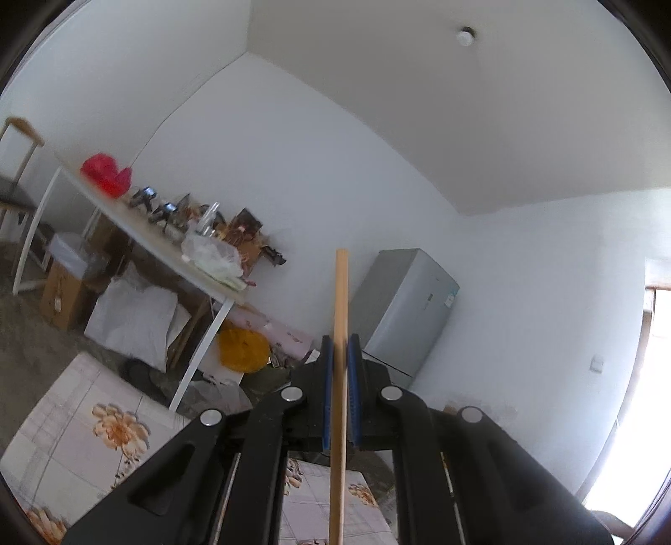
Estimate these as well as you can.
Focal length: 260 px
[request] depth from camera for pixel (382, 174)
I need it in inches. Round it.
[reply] Looks like 94in.
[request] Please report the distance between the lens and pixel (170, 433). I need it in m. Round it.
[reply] That's 0.33m.
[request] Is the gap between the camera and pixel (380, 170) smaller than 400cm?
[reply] yes
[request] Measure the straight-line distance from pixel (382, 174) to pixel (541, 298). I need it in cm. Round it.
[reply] approx 183cm
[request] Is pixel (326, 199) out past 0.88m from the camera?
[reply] yes
